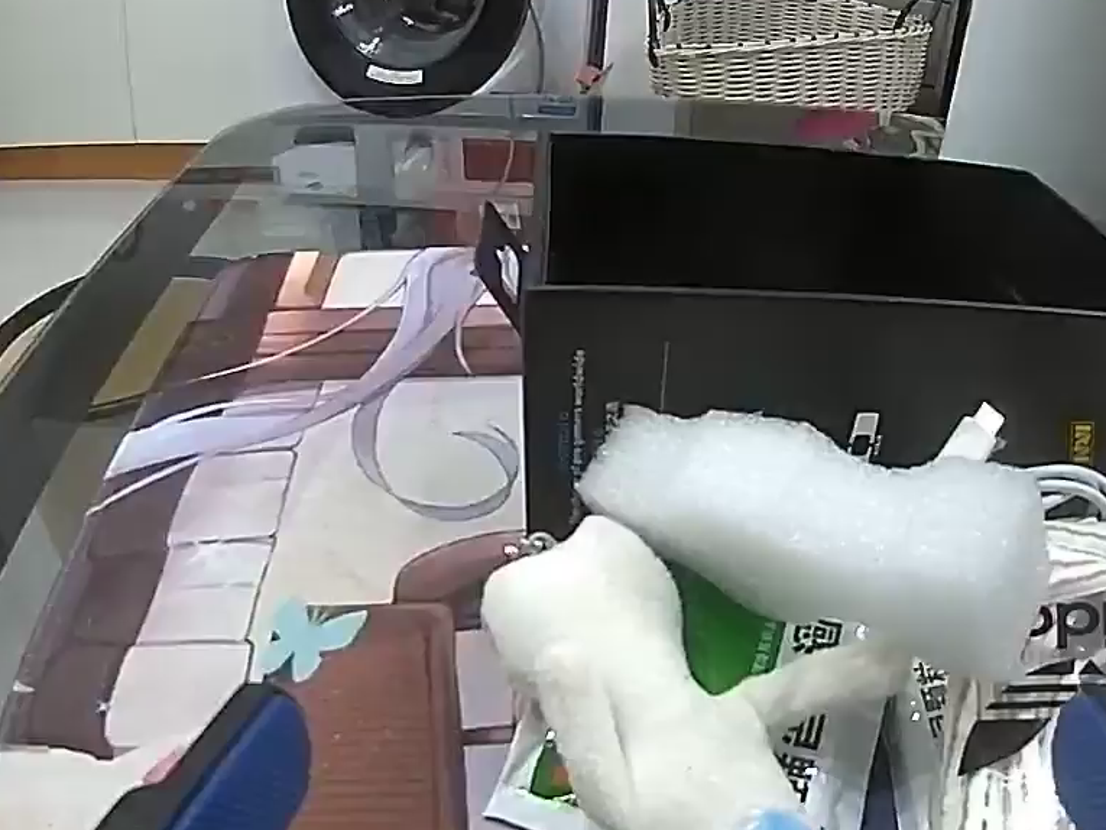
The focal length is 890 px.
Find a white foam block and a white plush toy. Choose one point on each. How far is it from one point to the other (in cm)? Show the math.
White foam block: at (934, 557), depth ~ 13.6 cm
White plush toy: at (670, 767), depth ~ 14.4 cm
Difference in the image plane ~ 5.6 cm
Depth difference = 14.4 - 13.6 = 0.8 cm
Straight-line distance = sqrt(difference in the image plane**2 + depth difference**2) = sqrt(5.6**2 + 0.8**2) = 5.7 cm
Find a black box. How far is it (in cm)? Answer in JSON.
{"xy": [853, 263], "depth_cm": 30.3}
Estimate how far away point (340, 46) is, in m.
1.332
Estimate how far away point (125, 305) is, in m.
0.312
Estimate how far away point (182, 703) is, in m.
0.167
